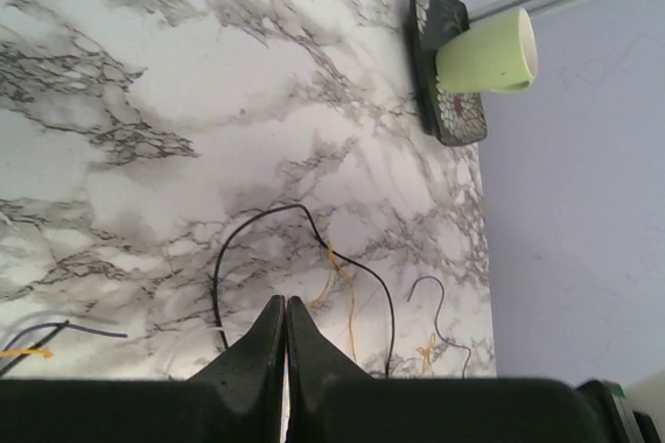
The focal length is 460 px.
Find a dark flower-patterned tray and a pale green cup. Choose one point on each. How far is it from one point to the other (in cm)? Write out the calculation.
Dark flower-patterned tray: pixel (453, 117), depth ≈ 61.8 cm
Pale green cup: pixel (492, 57), depth ≈ 53.3 cm
Difference across the image ≈ 5.0 cm
Depth difference = 61.8 - 53.3 = 8.5 cm
Distance = √(difference across the image² + depth difference²) = √(5.0² + 8.5²) = 9.9 cm
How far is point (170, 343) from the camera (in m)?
0.262
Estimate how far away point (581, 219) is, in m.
0.701
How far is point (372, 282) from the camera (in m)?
0.438
